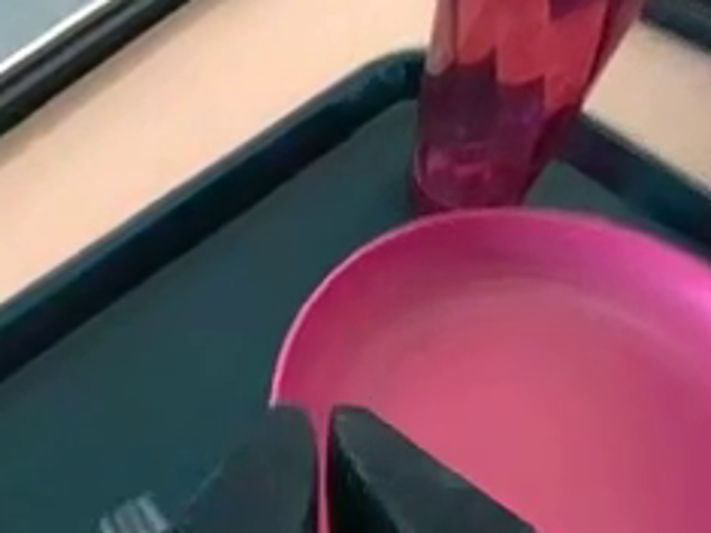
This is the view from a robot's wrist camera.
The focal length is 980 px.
more remote of the point at (x=403, y=119) and the point at (x=198, y=249):
point at (x=403, y=119)
the point at (x=25, y=225) observed depth (centimeters):
46.6
depth of the point at (x=409, y=137) (centimeters):
54.9
the point at (x=488, y=264) distance from lens (centimeters):
44.7
the point at (x=237, y=525) depth (centimeters):
7.4
the point at (x=703, y=86) z-depth (centimeters):
62.9
the point at (x=403, y=119) → the point at (x=25, y=225) length (centimeters):
21.9
